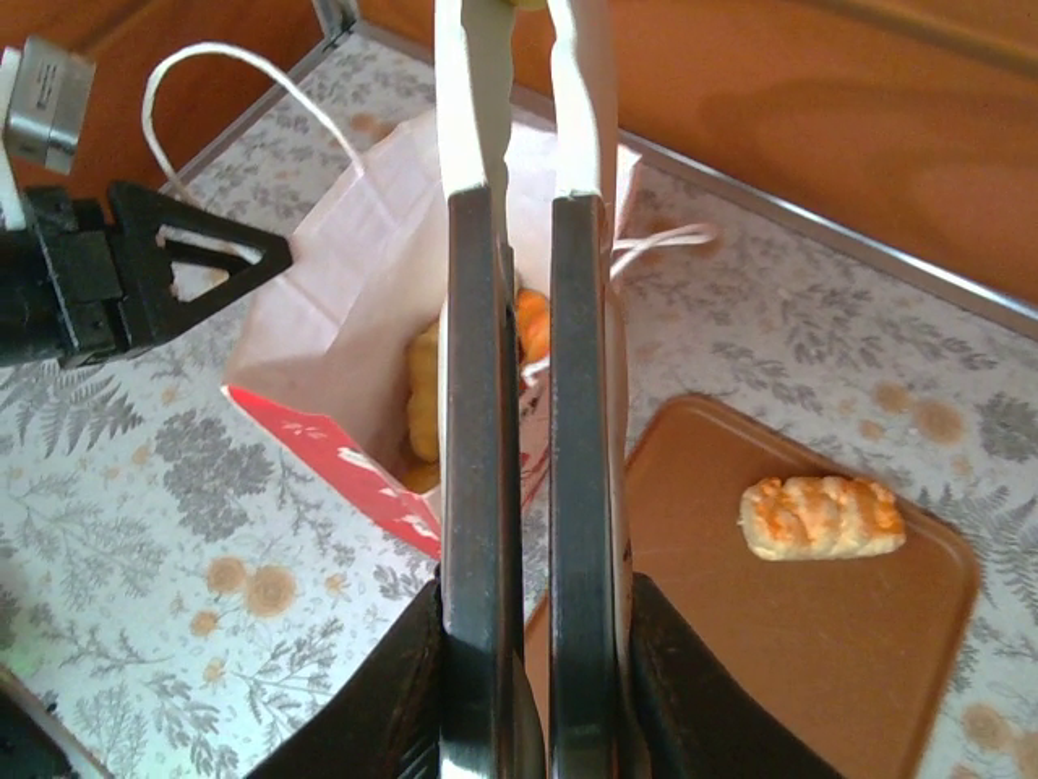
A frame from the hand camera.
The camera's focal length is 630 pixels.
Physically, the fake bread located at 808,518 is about 11.3 cm in length.
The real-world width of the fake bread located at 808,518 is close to 5.9 cm.
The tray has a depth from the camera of 45.5 cm.
